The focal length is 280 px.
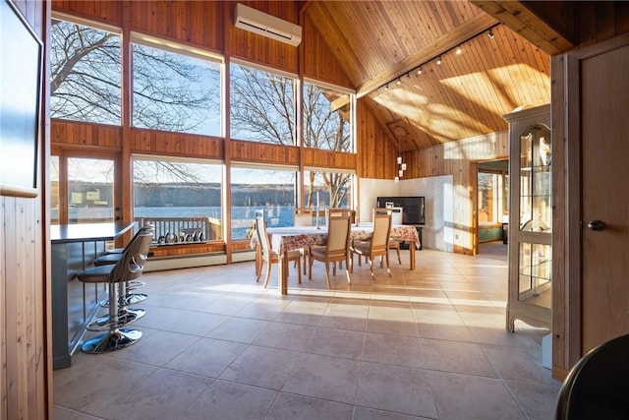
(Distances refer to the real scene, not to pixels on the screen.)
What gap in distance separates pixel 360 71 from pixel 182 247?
535 centimetres

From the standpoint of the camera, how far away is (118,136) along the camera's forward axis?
4375 mm

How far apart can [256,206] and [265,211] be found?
28 centimetres

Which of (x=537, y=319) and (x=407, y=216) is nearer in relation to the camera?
(x=537, y=319)

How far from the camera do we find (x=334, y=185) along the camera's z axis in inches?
271

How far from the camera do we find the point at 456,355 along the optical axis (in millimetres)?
1925

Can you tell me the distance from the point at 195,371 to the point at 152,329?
0.88 m

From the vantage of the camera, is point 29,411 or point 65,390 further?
point 65,390

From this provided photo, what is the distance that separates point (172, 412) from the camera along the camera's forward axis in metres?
1.40

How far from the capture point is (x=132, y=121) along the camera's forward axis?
178 inches

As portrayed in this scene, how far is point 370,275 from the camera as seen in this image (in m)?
4.13

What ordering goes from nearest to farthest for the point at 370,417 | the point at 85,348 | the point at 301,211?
the point at 370,417 < the point at 85,348 < the point at 301,211

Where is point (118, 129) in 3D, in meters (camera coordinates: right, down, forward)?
(-3.12, -1.28, 4.38)

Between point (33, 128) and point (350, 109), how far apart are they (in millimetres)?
6646

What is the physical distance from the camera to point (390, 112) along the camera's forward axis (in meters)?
6.69

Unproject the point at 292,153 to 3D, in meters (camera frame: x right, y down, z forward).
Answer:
(-0.49, -1.23, 6.05)

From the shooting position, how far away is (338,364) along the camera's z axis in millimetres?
1828

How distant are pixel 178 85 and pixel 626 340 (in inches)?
238

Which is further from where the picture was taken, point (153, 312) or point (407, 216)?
point (407, 216)

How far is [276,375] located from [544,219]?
2233mm

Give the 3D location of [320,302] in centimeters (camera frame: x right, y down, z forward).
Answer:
(7, 102, 303)

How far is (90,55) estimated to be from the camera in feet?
14.4

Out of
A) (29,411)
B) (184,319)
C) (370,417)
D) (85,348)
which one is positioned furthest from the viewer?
(184,319)
